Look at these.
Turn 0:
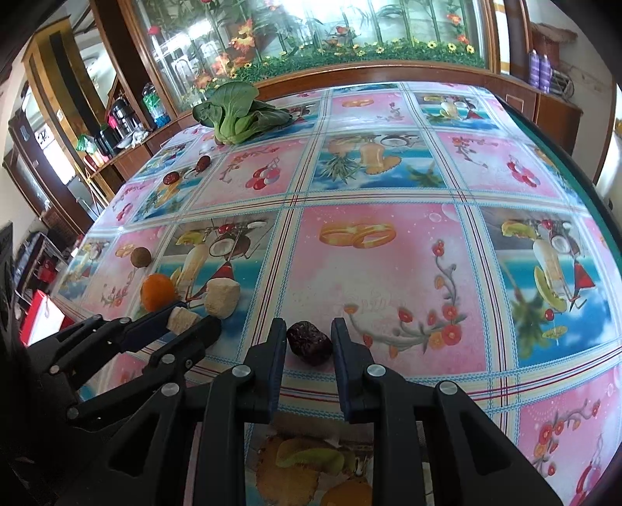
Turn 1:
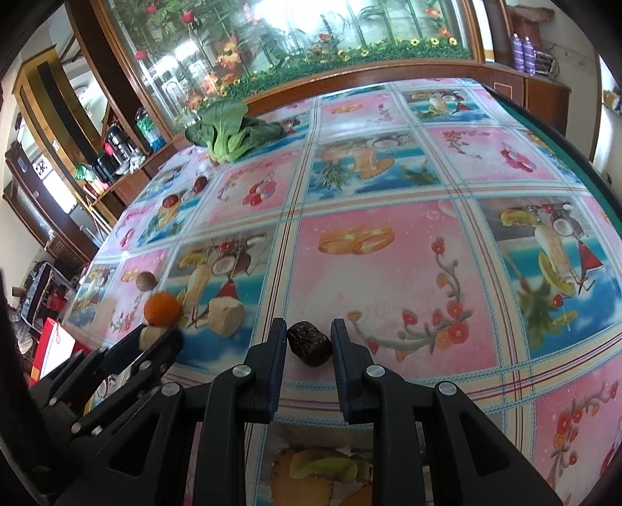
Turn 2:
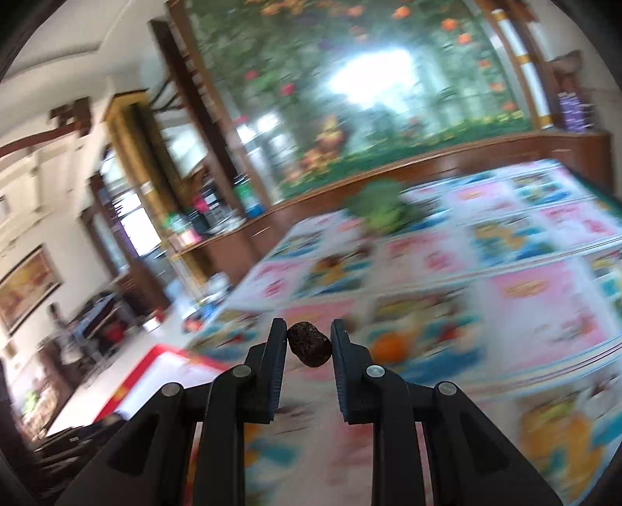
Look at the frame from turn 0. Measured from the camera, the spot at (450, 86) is 30.0cm away.
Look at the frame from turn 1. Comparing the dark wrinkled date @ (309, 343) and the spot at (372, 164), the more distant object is the spot at (372, 164).
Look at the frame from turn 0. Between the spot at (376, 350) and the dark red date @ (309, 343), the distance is 3.6cm.
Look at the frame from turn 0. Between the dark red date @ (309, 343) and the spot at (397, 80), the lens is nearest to the dark red date @ (309, 343).
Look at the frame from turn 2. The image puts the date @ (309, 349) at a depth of 11.2cm.
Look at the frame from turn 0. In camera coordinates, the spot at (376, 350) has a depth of 11.7cm.
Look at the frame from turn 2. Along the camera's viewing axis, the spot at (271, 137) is 134.2cm out.
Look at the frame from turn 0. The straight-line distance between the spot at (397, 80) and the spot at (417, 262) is 113.5cm.
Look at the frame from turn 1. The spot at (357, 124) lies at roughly 29.6cm from the camera.
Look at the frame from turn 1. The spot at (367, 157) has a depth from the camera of 23.0cm.
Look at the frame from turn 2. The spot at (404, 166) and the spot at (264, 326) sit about 109.6cm from each other.
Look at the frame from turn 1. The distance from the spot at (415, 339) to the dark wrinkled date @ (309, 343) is 5.5cm.
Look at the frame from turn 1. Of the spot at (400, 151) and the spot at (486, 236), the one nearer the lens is the spot at (486, 236).
